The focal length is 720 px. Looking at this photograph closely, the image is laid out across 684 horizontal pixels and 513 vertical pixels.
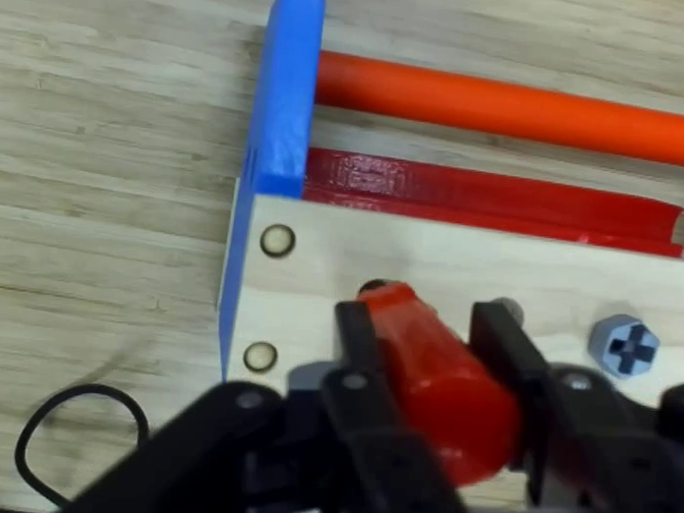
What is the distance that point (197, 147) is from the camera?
326 millimetres

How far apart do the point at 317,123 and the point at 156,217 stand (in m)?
0.086

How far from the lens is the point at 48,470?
1.112ft

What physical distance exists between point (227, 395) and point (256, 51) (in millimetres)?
236

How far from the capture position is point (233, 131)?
32.7 cm

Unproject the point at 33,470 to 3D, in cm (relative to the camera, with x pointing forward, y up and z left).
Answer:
(33.7, -10.3, 14.8)

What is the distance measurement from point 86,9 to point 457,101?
0.166m

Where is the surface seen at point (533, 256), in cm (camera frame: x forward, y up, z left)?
(22.7, 0.0, -5.9)

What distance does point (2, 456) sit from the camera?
13.12 inches

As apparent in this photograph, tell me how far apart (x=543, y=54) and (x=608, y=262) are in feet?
0.500

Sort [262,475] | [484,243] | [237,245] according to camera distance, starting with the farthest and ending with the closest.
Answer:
[237,245] → [484,243] → [262,475]

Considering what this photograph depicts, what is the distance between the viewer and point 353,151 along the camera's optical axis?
1.092ft

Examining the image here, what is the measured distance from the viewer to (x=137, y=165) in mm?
322

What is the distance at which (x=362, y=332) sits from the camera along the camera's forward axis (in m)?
0.150

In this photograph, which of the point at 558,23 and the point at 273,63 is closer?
the point at 273,63

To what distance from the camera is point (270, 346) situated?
0.219 meters

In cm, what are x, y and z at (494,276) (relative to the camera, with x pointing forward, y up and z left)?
(22.6, -0.6, -4.7)

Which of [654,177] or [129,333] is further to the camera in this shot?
[654,177]

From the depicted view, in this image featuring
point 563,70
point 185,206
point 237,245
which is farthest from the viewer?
point 563,70

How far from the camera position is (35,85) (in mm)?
309

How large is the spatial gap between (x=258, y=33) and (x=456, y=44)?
92 millimetres

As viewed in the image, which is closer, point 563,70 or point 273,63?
point 273,63

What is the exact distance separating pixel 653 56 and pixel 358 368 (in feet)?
0.966
